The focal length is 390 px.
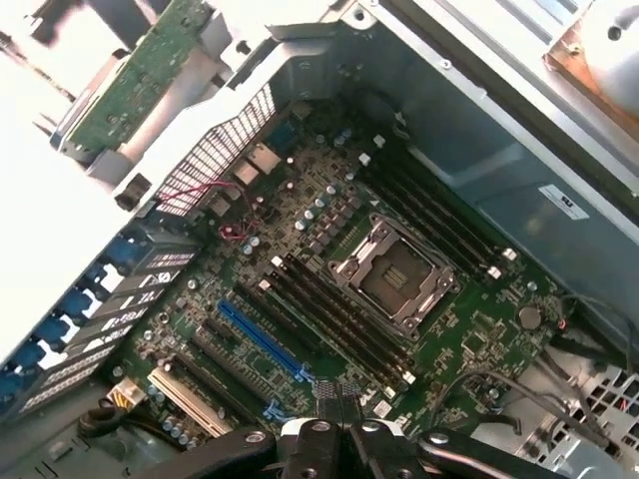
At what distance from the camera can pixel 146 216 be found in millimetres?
219

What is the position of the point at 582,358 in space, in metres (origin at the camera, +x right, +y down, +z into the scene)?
(0.251, 0.109, 0.369)

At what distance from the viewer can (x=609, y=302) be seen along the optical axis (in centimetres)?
31.0

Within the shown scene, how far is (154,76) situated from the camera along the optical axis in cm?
32.2

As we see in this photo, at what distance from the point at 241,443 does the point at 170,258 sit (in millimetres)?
222

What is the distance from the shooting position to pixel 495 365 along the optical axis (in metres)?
0.350

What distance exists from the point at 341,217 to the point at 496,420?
0.224m

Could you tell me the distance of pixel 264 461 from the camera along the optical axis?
8.5cm

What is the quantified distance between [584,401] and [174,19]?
47.2cm

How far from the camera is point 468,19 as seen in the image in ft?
1.238

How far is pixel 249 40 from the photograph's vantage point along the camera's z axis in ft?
0.711

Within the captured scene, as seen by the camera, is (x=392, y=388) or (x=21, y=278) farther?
(x=21, y=278)

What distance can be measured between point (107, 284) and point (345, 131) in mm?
225

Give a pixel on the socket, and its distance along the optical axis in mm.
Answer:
[394, 274], 349 mm

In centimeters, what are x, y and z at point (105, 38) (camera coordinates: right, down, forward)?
(-19.4, -18.7, 35.4)

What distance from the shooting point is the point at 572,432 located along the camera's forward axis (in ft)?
0.913

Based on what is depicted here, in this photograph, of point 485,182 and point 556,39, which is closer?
point 485,182

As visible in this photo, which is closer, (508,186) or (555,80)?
(508,186)
